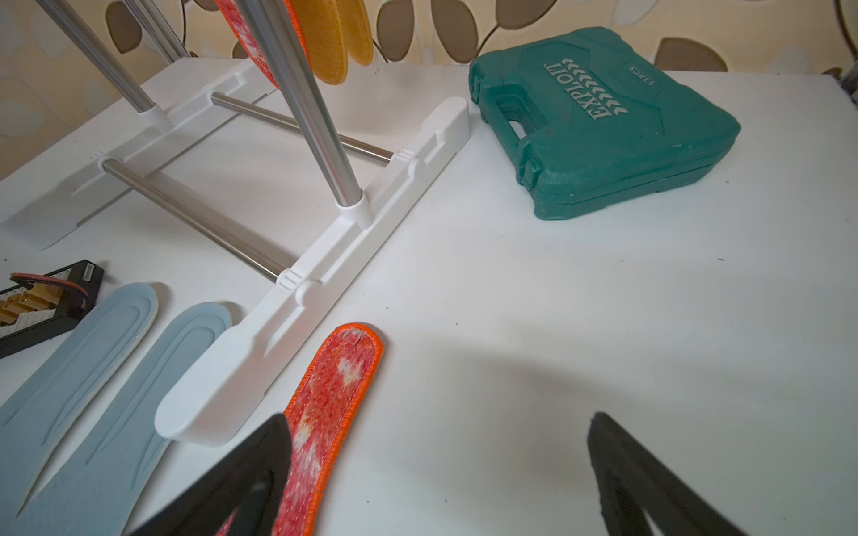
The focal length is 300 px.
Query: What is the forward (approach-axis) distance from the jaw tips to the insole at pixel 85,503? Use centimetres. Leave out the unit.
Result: 5.4
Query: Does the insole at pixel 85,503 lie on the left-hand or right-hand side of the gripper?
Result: left
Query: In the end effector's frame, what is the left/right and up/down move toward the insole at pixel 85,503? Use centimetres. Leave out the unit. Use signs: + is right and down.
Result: [-24.7, 14.7]
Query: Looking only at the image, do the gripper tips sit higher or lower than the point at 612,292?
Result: lower
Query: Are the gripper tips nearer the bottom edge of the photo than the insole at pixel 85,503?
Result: no
